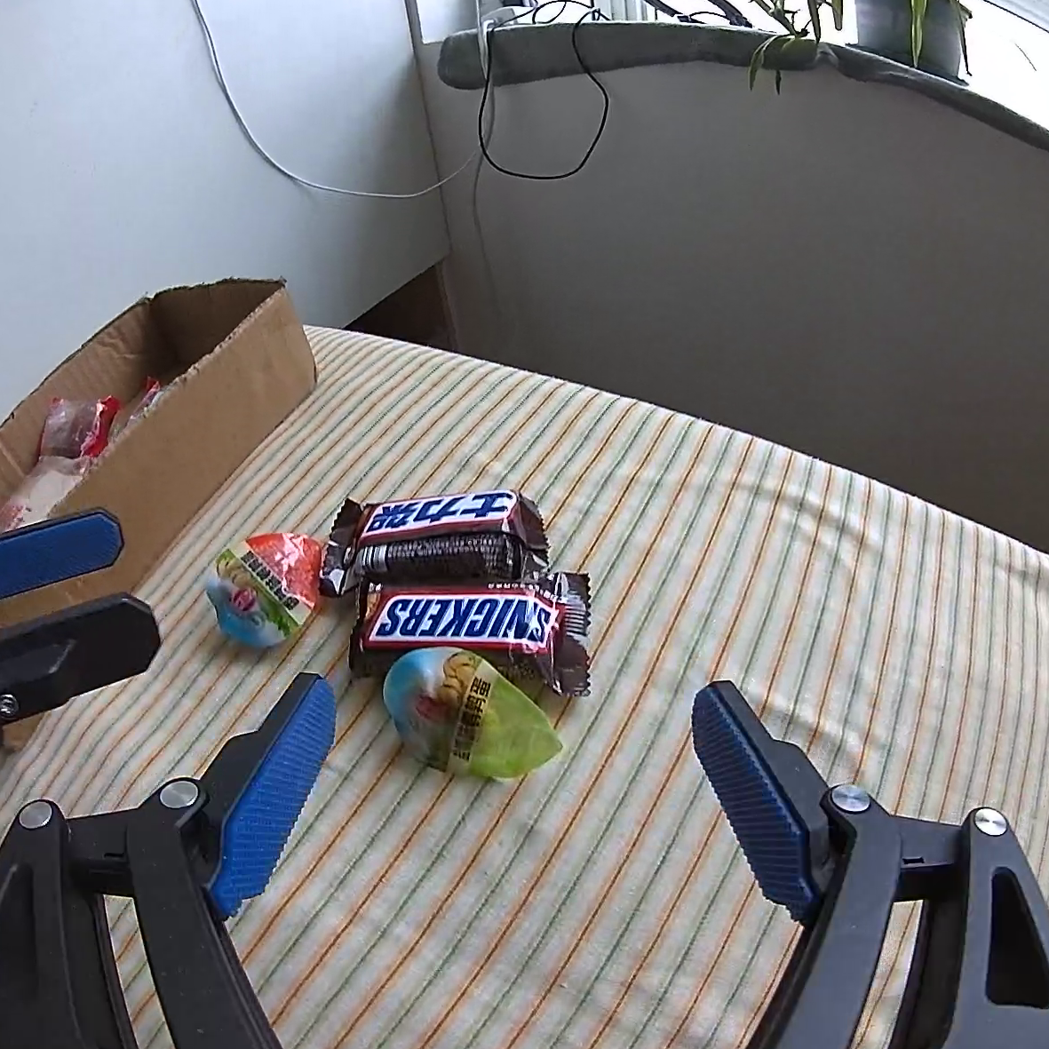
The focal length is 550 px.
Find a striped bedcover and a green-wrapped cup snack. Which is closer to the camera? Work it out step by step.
Striped bedcover: at (562, 950), depth ≈ 11.5 cm
Green-wrapped cup snack: at (459, 714), depth ≈ 14.3 cm
Depths: 11.5 < 14.3
Answer: striped bedcover
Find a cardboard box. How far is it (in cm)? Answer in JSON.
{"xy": [227, 349], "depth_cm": 21.2}
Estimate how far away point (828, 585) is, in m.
0.17
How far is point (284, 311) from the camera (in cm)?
24.0
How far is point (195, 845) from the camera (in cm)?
6.2
